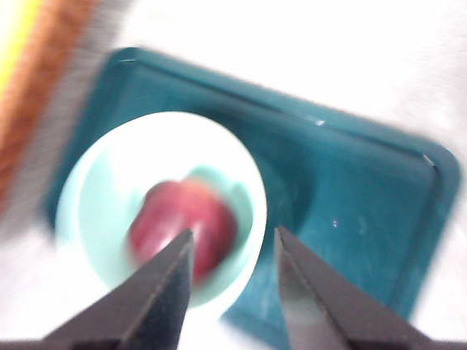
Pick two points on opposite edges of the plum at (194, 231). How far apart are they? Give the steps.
True size ≈ 6.2 cm
Endpoints: (139, 210), (231, 245)
Size in the image = √((231 - 139)² + (245 - 210)²) = 98 px
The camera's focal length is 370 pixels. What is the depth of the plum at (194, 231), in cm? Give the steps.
Depth = focal length · true size / size in the image = 370 · 6.2 / 98 = 23.4 cm
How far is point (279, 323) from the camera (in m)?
0.24
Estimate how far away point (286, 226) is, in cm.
24.9
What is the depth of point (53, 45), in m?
0.28
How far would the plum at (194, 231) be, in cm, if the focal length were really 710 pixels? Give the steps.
Depth = focal length · true size / size in the image = 710 · 6.2 / 98 = 44.9 cm
